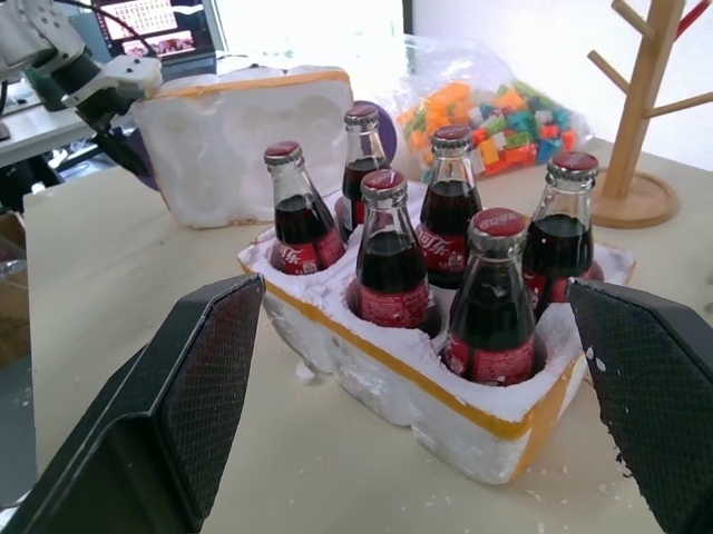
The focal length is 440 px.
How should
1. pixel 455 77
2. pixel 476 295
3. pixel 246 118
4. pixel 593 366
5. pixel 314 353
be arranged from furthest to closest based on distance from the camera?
pixel 455 77 → pixel 246 118 → pixel 314 353 → pixel 476 295 → pixel 593 366

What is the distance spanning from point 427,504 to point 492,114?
0.517 metres

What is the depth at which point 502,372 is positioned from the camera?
0.233 m

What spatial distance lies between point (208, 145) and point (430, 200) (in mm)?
316

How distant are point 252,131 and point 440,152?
29.3cm

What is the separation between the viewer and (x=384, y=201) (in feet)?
0.815

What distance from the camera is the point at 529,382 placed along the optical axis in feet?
0.744

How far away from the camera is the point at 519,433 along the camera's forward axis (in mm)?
218

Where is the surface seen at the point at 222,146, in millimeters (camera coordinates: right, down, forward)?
(-150, -140, 512)

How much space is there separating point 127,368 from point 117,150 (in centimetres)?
53.1

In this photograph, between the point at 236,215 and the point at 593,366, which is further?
the point at 236,215

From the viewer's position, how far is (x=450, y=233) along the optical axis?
0.301 metres

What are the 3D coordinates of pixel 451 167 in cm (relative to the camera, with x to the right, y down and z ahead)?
(6.6, -6.5, 28.7)

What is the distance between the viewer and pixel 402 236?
0.259 m

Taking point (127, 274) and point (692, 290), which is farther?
point (127, 274)

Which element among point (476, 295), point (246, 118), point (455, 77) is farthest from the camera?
point (455, 77)

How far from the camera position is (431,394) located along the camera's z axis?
24.2cm

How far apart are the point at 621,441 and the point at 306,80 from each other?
1.547 feet

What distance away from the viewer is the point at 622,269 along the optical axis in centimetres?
27.9

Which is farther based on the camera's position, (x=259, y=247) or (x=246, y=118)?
(x=246, y=118)

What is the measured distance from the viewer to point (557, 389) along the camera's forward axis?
0.240 meters

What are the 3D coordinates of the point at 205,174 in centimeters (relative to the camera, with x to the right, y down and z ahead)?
(-17.5, -11.1, 52.8)
